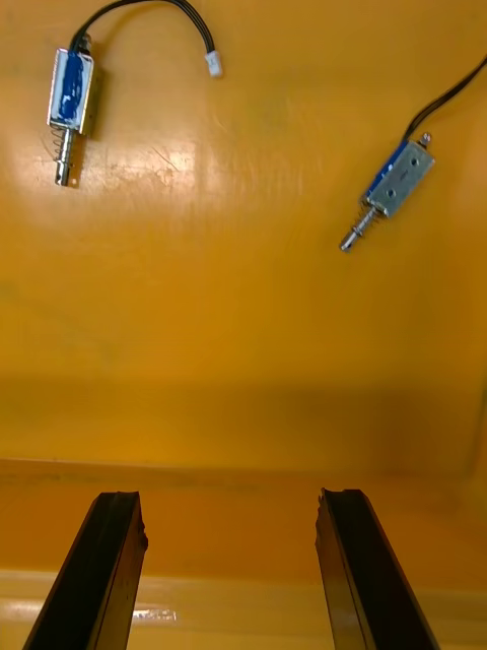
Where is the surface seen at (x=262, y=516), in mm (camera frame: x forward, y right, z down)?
(196, 14, 99)

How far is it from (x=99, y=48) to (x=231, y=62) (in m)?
0.057

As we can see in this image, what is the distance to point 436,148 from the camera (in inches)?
7.00

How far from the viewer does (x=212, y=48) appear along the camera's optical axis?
0.166 metres

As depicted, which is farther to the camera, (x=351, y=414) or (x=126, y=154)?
(x=351, y=414)

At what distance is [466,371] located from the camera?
204 mm

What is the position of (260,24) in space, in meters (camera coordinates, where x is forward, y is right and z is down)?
(0.167, 0.011, -0.123)

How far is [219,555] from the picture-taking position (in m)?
0.174

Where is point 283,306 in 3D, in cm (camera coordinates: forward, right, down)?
(19.8, 2.5, -0.4)

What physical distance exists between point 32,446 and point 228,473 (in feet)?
0.366

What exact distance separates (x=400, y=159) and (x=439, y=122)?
3.3 centimetres

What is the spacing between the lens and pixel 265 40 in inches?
6.63

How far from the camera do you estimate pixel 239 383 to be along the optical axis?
0.209 metres

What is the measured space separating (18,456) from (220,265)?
0.524ft

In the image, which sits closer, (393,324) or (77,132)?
(77,132)

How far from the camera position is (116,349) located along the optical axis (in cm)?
20.6

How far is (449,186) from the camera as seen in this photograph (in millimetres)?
182

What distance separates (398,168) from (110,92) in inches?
5.07

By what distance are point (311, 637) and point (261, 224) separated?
0.183m

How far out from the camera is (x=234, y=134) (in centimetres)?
17.8
